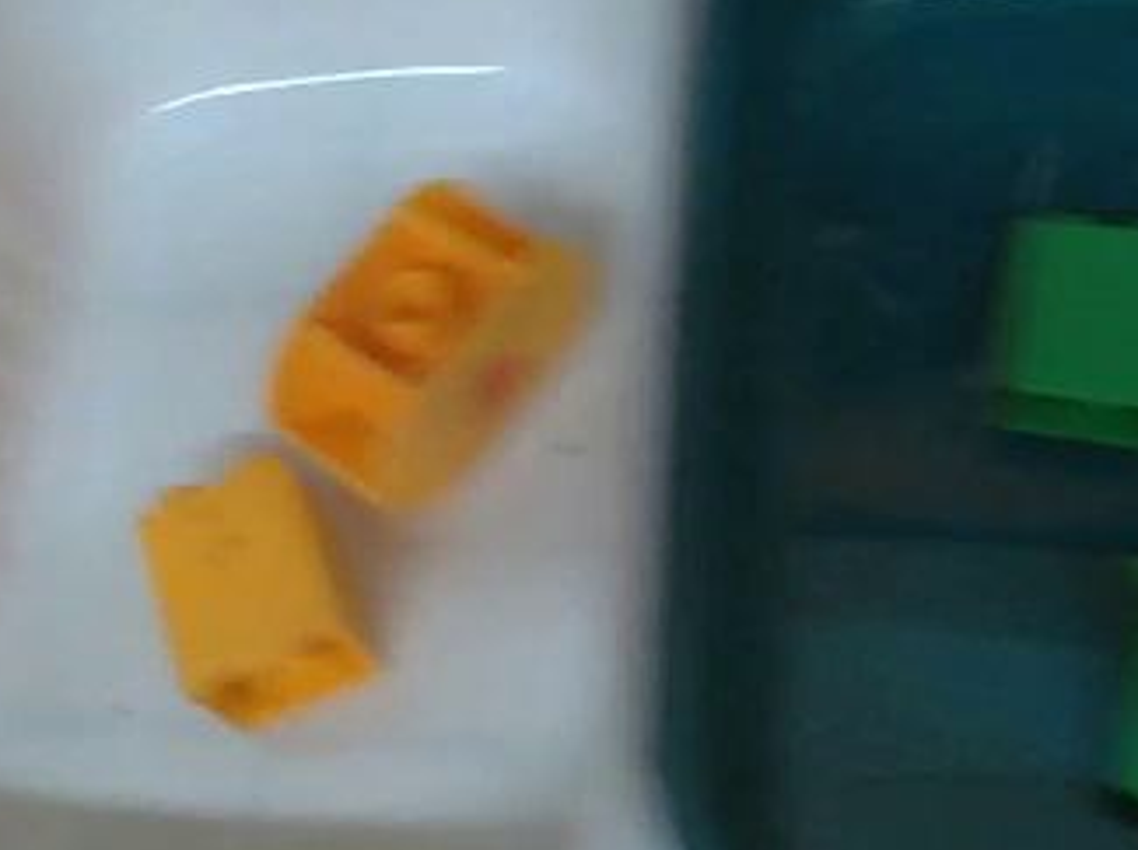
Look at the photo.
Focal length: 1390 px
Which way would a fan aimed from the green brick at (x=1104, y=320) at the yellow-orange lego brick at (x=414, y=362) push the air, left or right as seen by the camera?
left
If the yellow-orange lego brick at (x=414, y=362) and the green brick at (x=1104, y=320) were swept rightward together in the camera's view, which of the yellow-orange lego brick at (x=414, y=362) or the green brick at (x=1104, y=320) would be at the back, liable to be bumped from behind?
the yellow-orange lego brick
